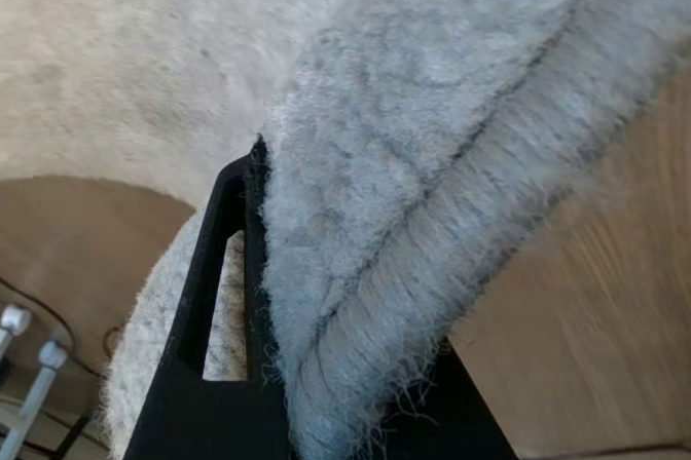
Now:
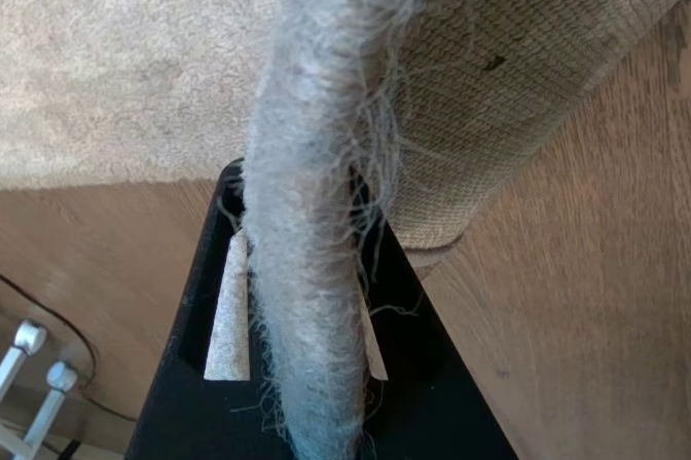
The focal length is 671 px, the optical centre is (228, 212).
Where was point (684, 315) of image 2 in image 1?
[541, 272]
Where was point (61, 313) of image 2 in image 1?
[37, 297]
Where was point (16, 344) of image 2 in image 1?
[2, 326]
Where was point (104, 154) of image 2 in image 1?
[28, 149]
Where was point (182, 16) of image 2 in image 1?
[51, 29]
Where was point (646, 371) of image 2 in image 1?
[530, 326]
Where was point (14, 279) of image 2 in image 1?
out of view
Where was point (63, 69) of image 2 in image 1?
out of view
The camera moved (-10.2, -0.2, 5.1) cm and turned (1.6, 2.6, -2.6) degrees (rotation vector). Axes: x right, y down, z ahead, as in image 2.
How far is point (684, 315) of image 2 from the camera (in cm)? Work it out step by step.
In image 1: (541, 272)
Lens distortion: small
Corrected for the turn = (541, 272) rotated by (-1.6, -2.6, 2.6) degrees = (502, 303)
Parallax in x = 502 − 684 = -182 px
Pixels from centre = 502 − 228 = 274 px
Depth = (focal length × move right − pixels from centre × move ahead) / parallax = (671 × (-10.2) − 274 × 5.1) / (-182) = (-6844.2 − 1397.4) / (-182) = -8241.6 / (-182) = 45.3 cm
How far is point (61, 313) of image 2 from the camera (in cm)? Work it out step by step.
In image 1: (37, 297)
Lens distortion: small
Corrected for the turn = (37, 297) rotated by (-1.6, -2.6, 2.6) degrees = (-1, 308)
Parallax in x = -1 − 61 = -62 px
Pixels from centre = -1 − 228 = -229 px
Depth = (focal length × move right − pixels from centre × move ahead) / parallax = (671 × (-10.2) − (-229) × 5.1) / (-62) = (-6844.2 − (-1167.9)) / (-62) = -5676.3 / (-62) = 91.6 cm
